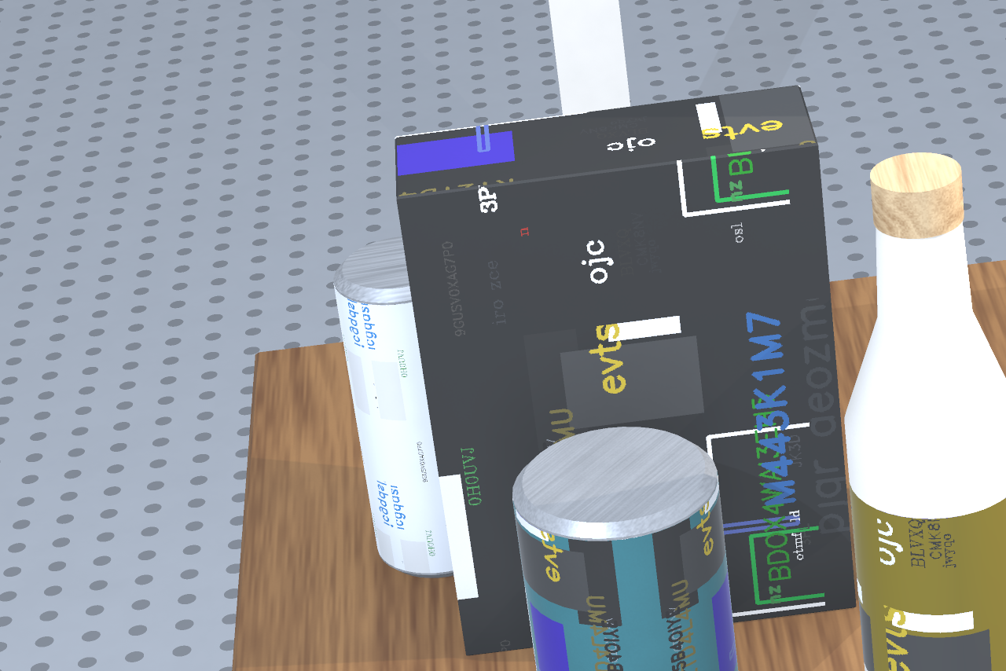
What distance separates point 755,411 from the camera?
3.926ft

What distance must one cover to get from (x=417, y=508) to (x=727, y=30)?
239.1 centimetres

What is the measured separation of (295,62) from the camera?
145.04 inches

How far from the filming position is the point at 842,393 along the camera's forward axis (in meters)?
1.389

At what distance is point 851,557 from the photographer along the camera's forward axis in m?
1.229

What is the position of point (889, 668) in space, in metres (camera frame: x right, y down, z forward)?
(0.136, 0.117, 1.116)

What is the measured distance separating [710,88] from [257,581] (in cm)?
222.3

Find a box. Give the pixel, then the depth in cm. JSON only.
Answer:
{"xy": [632, 328], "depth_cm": 117.8}

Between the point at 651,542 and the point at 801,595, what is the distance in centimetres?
14.4

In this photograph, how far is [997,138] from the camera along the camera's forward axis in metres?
3.279

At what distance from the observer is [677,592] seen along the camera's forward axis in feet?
3.686

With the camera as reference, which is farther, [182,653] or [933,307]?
[182,653]

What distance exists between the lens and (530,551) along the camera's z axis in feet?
3.712

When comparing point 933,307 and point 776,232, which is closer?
point 933,307

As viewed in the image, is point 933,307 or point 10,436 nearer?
point 933,307

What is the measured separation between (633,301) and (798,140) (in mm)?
86

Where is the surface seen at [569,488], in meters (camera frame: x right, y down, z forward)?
(0.024, 0.054, 1.132)

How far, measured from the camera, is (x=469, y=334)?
1.176 meters
